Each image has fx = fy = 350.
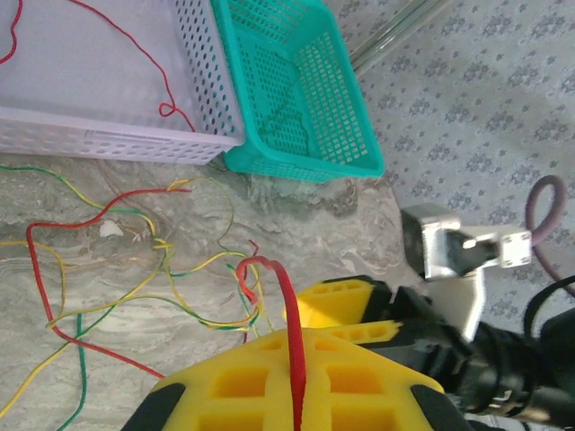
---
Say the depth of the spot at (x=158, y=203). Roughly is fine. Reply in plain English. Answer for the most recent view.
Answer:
I'd estimate 0.40m.
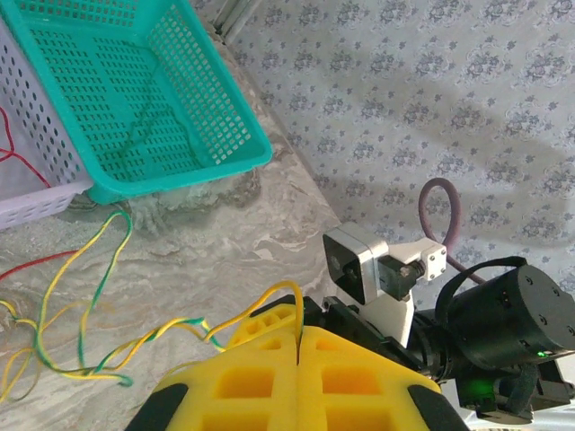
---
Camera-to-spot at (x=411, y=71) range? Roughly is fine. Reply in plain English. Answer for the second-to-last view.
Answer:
0.80m, roughly.
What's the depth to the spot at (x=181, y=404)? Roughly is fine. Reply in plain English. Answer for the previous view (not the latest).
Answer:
0.06m from the camera.
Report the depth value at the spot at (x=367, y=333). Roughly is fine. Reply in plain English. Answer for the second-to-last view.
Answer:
Approximately 0.20m.
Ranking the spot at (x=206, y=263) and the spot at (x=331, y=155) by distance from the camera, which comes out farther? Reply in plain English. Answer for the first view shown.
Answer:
The farther one is the spot at (x=331, y=155).
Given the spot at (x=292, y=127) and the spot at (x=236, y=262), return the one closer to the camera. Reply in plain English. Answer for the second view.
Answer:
The spot at (x=236, y=262) is nearer the lens.
